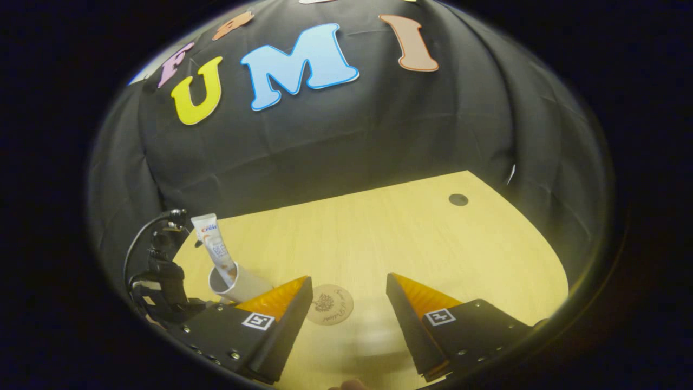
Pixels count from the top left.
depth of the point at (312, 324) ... 24 cm
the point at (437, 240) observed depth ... 33 cm
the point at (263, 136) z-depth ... 49 cm
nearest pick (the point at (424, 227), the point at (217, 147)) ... the point at (424, 227)
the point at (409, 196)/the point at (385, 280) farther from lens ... the point at (409, 196)
